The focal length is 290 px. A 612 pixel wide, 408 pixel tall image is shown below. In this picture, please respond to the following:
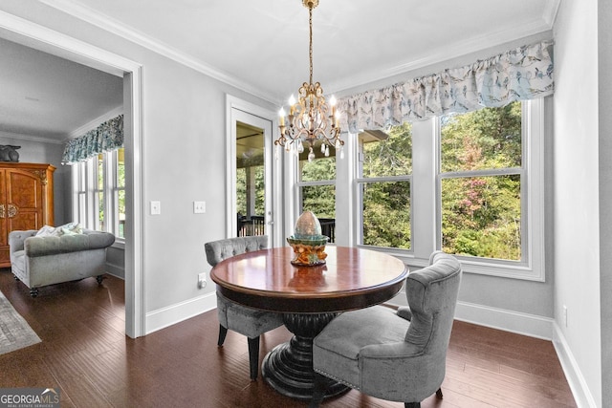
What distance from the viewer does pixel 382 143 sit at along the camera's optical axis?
3.46 m

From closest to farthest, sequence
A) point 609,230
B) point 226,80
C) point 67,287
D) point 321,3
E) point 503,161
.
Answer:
point 609,230 → point 321,3 → point 503,161 → point 226,80 → point 67,287

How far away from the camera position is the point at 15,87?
3734 mm

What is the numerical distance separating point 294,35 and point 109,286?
411cm

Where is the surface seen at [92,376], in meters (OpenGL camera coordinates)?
(-1.43, -1.16, -1.96)

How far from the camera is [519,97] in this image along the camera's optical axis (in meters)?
2.43

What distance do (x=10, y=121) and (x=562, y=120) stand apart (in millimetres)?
7819

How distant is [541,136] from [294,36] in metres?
2.26

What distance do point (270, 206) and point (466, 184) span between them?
2.42 metres

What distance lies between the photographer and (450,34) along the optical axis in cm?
259

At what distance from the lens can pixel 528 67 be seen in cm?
238

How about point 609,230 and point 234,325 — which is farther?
point 234,325

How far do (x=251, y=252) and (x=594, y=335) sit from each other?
2053mm

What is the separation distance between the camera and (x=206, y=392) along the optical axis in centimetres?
179

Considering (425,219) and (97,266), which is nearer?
(425,219)

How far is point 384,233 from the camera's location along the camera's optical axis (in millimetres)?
3422

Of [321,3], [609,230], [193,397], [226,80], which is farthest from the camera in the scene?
[226,80]

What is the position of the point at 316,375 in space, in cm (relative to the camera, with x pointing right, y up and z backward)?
(6, -89, -152)

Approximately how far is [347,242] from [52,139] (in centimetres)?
700

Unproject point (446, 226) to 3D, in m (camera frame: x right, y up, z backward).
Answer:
(1.44, -0.24, -3.00)

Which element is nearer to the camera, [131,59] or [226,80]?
[131,59]

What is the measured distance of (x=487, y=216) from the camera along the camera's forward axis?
2799 mm

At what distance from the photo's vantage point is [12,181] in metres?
5.51
